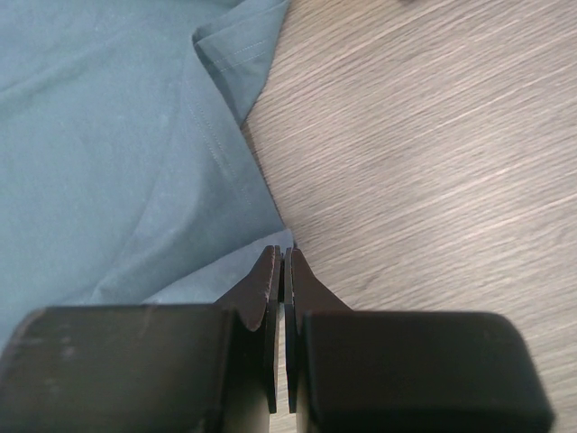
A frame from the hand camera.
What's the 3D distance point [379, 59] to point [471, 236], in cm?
Around 12.1 centimeters, point to point.
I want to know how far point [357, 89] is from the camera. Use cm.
21.8 centimeters or so.
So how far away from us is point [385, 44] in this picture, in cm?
About 21.3 centimeters from the camera.
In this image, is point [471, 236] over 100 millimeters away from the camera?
Yes
